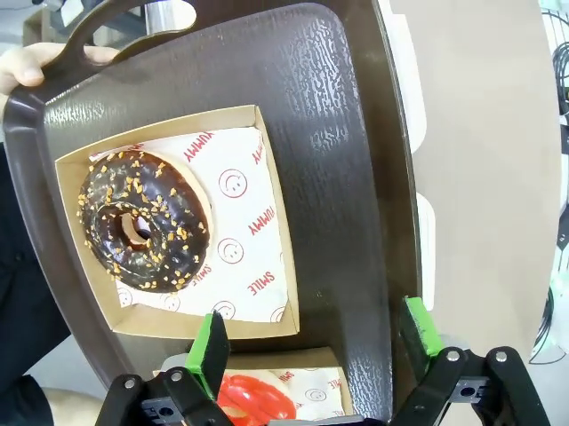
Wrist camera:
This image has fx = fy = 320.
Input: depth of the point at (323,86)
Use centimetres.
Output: Approximately 16.7 centimetres
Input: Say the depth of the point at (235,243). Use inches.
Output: Approximately 6.4 inches
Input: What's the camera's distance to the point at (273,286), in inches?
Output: Approximately 6.5 inches
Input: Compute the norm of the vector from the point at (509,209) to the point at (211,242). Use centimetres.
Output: Approximately 43.1 centimetres
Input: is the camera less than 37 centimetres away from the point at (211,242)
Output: Yes
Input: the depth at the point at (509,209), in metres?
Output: Approximately 0.389 metres
